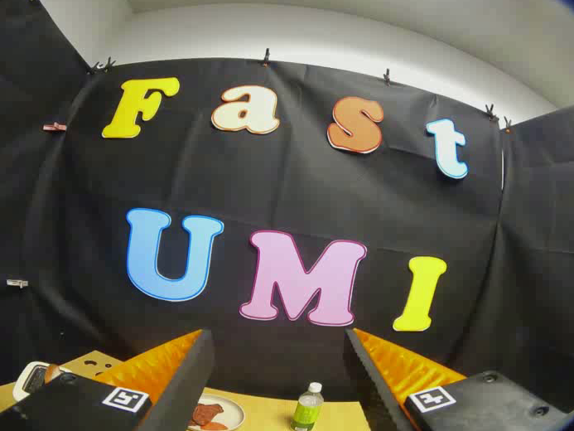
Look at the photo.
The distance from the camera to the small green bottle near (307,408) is 19 in.
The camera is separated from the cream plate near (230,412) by 22 in.
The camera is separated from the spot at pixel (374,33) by 57 in.
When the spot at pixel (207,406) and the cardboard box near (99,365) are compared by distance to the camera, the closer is the spot at pixel (207,406).
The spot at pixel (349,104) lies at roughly 39 in from the camera.
